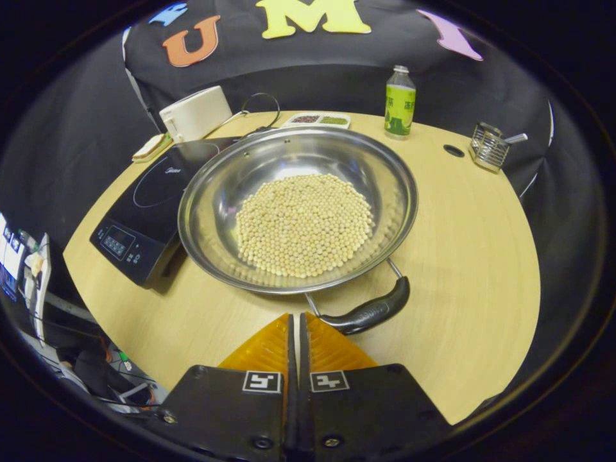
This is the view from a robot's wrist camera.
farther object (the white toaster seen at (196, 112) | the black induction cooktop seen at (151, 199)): The white toaster.
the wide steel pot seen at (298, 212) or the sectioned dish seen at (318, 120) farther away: The sectioned dish.
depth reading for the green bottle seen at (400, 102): 0.316 m.
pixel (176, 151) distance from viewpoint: 0.372 m.
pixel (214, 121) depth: 0.519 m.
